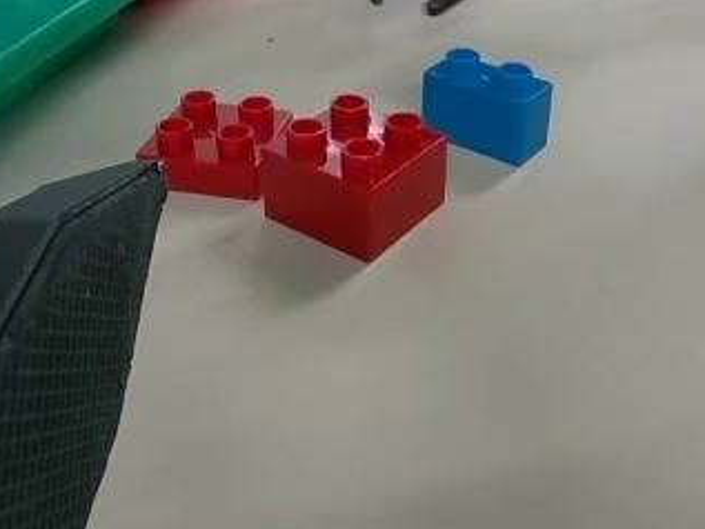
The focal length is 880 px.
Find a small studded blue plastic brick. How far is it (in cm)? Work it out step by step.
Pixel: (488, 107)
Endpoints: (423, 89), (548, 122)
Size in pixels = sqrt((548 - 423)**2 + (122 - 89)**2) = 129 px
Real size ~ 3.7 cm
Depth = focal length * real size / size in pixels = 880 * 3.7 / 129 = 25.2 cm
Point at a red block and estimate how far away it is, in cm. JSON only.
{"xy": [207, 145], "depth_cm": 23.2}
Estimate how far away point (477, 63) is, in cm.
24.6
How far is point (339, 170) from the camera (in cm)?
20.3
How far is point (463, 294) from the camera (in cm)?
19.2
